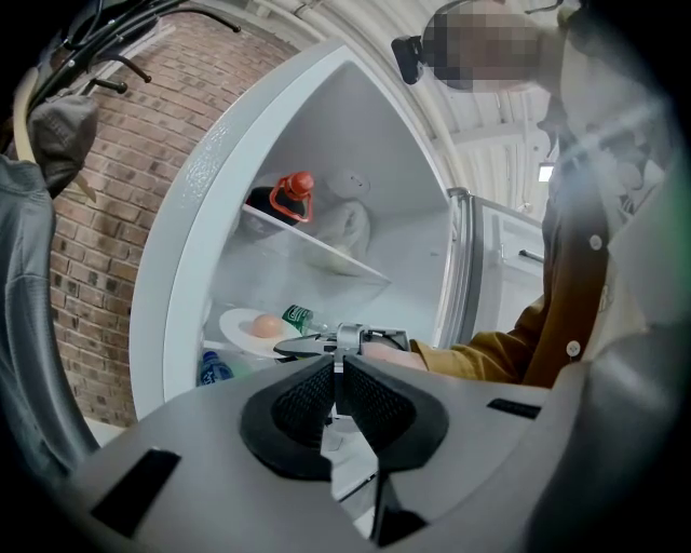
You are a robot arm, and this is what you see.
Which lies at the greater depth: the red-handled jug at pixel x=290, y=193 or the egg at pixel x=265, y=326? Answer in a sentence.
Answer:
Between the red-handled jug at pixel x=290, y=193 and the egg at pixel x=265, y=326, the more distant from the lens is the egg.
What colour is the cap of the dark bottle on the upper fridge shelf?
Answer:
Red-orange
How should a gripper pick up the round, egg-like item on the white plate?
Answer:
Close on it slowly and with light pressure, since it may crack or roll away.
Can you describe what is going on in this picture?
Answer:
A person in a brown button-up garment stands beside an open fridge, reaching in with what looks like a hand-held gripper. Inside the fridge are a few items on its shelves, including bottles and a white plate. A brick wall and some hanging clothes are off to the left.
